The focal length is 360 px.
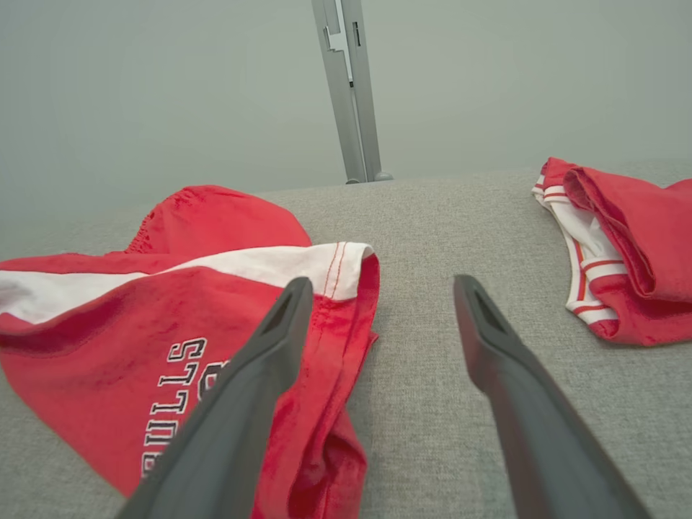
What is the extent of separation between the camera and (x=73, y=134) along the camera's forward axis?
0.706 m

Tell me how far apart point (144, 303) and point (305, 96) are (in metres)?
0.528

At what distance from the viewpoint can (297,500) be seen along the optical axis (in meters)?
0.127

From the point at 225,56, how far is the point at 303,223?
1.466ft

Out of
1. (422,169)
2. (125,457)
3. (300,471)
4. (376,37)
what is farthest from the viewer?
(422,169)

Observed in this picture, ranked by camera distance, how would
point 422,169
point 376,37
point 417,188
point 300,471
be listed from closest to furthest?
point 300,471 → point 417,188 → point 376,37 → point 422,169

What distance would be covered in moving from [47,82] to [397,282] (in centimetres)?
78.9

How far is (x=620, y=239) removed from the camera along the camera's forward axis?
0.591ft

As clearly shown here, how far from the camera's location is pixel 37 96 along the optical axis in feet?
2.196

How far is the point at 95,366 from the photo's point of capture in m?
0.189

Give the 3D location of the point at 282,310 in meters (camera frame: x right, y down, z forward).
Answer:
(-0.017, 0.013, 0.095)

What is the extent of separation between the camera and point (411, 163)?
664 millimetres

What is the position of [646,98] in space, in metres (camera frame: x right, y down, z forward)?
(0.489, -0.263, 0.535)

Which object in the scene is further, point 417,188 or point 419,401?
point 417,188

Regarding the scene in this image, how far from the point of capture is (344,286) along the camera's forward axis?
0.174 metres

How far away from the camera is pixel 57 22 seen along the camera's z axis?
1.947ft

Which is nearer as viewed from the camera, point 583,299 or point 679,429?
point 679,429

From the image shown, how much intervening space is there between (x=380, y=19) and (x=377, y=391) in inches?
22.51

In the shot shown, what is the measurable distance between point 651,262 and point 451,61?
20.19 inches

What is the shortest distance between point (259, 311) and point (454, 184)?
0.813ft

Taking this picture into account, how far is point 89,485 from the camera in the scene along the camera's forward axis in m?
0.164

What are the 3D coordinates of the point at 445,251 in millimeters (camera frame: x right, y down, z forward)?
(69, -5, 243)

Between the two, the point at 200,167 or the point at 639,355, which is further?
the point at 200,167
